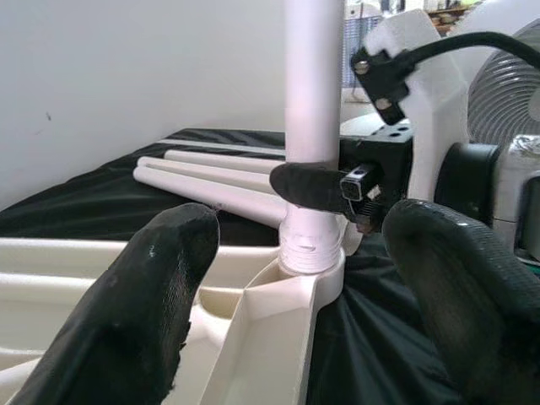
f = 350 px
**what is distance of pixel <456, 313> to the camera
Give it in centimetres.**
6.8 centimetres.

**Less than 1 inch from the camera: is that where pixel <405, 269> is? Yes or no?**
No.

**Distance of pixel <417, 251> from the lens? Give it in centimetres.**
8.3 centimetres.

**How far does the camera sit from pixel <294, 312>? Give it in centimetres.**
24.4 centimetres.

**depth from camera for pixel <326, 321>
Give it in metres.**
0.258 metres.

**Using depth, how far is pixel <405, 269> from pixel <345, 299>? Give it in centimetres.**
19.8 centimetres.

